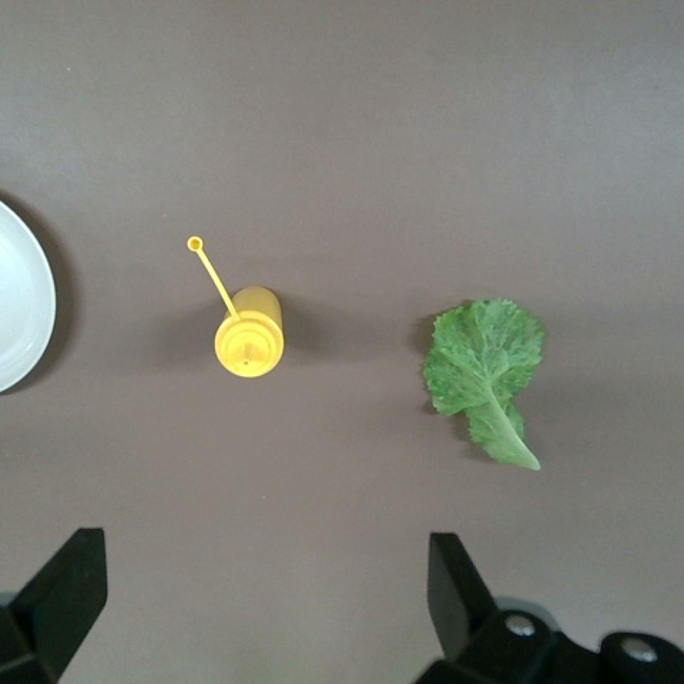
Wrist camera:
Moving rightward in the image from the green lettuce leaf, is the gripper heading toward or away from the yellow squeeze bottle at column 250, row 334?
Away from.
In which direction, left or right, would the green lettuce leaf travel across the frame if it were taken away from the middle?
Right.
